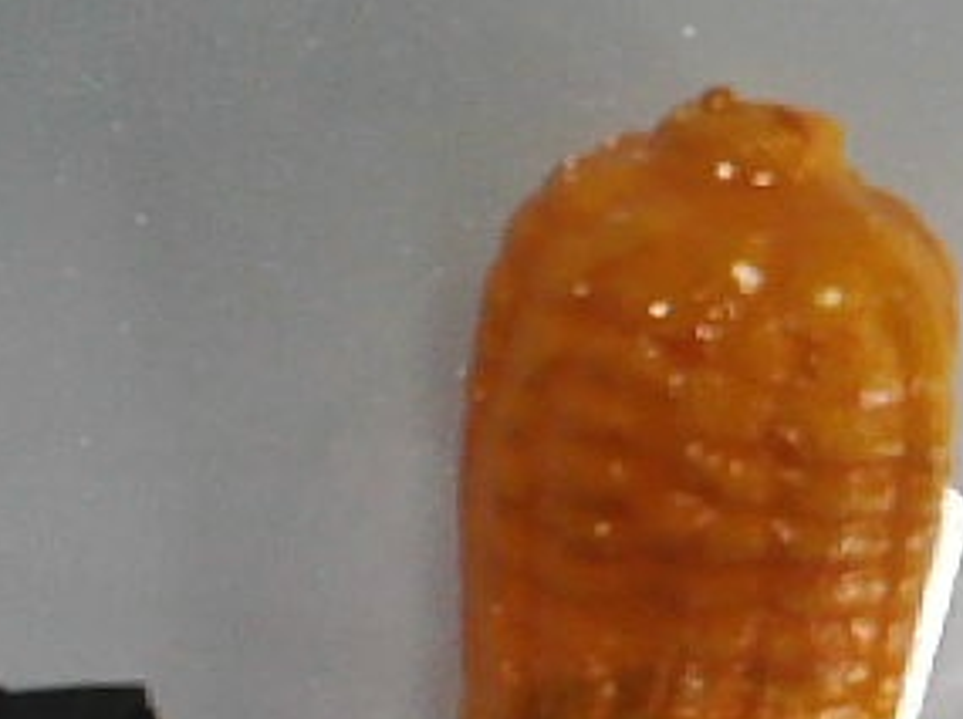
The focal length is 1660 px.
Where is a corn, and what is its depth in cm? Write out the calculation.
Pixel: (707, 437)
Opposite edges: (465, 643), (904, 664)
Size in the image = √((904 − 465)² + (664 − 643)²) = 440 px
Actual size ≈ 3.8 cm
Depth = focal length × actual size / size in the image = 1660 × 3.8 / 440 = 14.3 cm
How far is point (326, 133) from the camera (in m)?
0.17
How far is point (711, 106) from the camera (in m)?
0.14
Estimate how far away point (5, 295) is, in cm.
17.3
